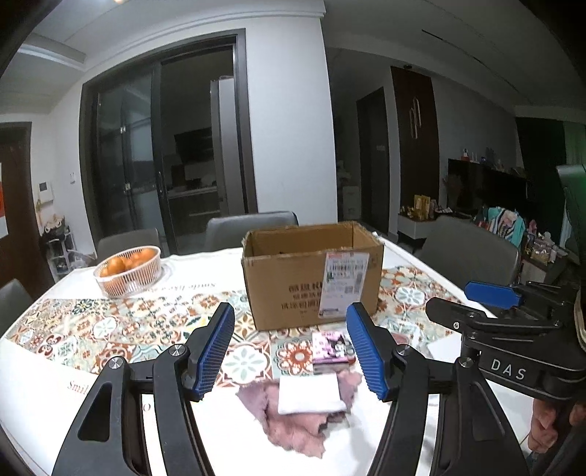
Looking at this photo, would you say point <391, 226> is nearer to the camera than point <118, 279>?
no
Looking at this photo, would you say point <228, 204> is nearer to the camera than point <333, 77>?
yes
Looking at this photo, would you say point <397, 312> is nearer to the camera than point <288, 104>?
yes
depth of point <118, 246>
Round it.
0.8 m
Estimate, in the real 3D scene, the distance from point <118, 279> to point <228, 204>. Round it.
1.3 m
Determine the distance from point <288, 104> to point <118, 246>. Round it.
1.3 m
